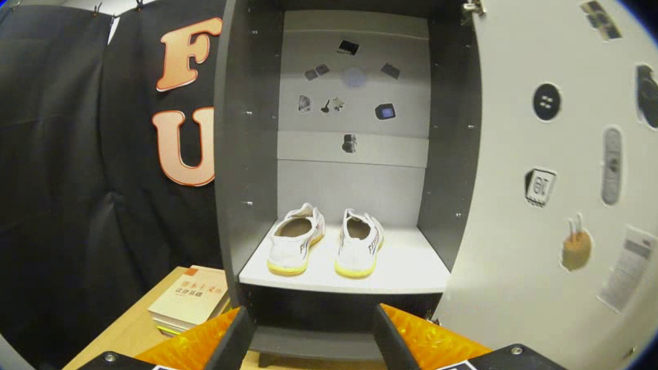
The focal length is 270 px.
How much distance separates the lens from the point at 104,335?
0.381 m

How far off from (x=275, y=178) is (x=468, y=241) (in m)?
0.409

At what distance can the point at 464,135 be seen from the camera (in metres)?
0.367

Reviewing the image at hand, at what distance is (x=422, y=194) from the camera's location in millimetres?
580

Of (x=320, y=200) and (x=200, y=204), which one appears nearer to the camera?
(x=320, y=200)

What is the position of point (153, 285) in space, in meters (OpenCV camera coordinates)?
(-0.667, 0.438, 0.802)

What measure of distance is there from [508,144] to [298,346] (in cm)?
48.0

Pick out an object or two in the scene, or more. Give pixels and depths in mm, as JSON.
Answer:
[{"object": "shoe cabinet", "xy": [243, 140], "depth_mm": 384}]

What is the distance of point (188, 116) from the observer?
0.727 metres

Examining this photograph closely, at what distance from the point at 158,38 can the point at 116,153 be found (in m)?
0.511

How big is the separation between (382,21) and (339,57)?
6.11 inches

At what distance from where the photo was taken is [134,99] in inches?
28.38

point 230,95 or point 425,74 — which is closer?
point 230,95

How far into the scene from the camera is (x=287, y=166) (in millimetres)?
587

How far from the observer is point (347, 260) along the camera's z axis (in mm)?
372

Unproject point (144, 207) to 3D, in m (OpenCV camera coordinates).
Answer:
(-0.638, 0.080, 0.776)

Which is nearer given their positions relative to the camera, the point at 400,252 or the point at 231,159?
the point at 231,159

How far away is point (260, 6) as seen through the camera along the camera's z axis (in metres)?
0.361
